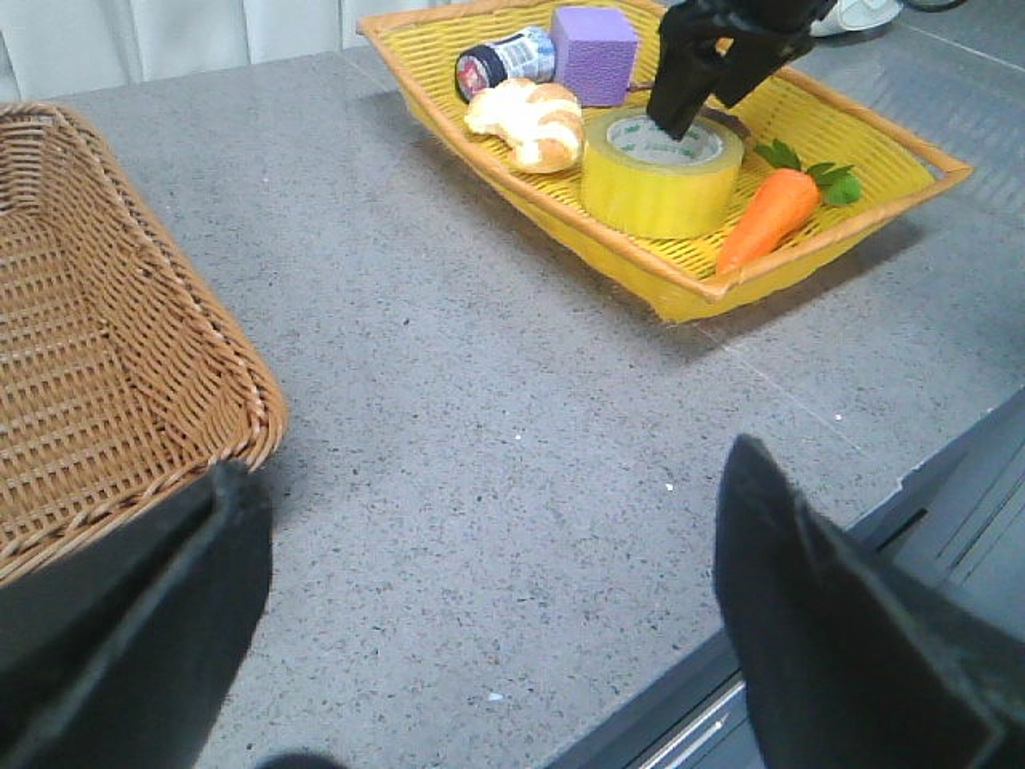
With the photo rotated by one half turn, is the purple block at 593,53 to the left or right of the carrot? right
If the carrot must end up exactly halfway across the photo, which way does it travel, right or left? left
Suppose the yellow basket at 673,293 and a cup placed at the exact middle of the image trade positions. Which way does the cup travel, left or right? right
